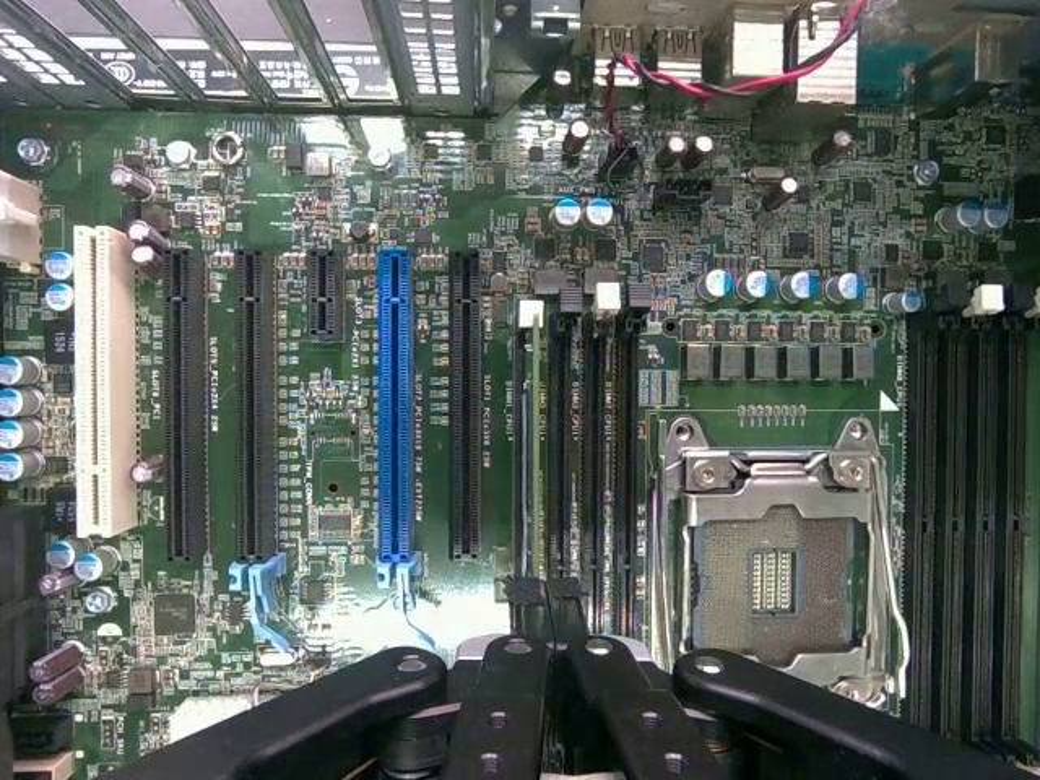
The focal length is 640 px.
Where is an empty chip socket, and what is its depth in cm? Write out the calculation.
Position in the image: (777, 569)
Endpoints: (679, 561), (882, 536)
Apparent span = sqrt((882 - 679)^2 + (561 - 536)^2) = 205 px
Actual span ≈ 6.6 cm
Depth = focal length * actual span / apparent span = 640 * 6.6 / 205 = 20.6 cm
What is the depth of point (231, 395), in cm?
19.0
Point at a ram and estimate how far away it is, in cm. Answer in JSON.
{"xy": [538, 455], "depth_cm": 19.4}
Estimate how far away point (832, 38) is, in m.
0.168
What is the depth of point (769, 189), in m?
0.199
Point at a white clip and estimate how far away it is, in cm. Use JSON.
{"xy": [528, 311], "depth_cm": 17.8}
